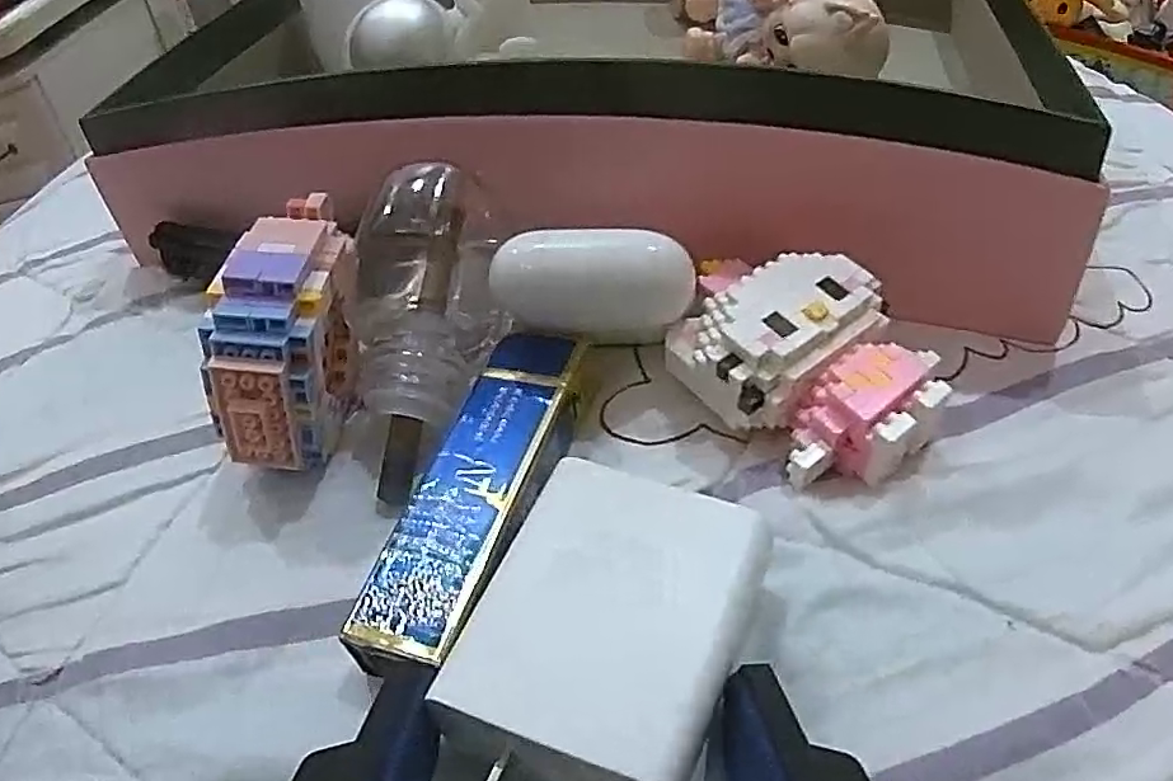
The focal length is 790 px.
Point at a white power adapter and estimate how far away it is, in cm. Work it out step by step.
Position in the image: (594, 653)
Opposite edges: (466, 623), (711, 715)
Apparent size = √((711 − 466)² + (715 − 623)²) = 262 px
Actual size ≈ 3.8 cm
Distance = focal length × actual size / apparent size = 790 × 3.8 / 262 = 11.5 cm
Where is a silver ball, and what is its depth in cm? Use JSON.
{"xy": [403, 28], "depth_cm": 22.4}
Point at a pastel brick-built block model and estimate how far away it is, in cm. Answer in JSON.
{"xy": [869, 413], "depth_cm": 13.3}
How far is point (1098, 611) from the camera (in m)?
0.120
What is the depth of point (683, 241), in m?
0.172
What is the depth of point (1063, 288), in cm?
15.0
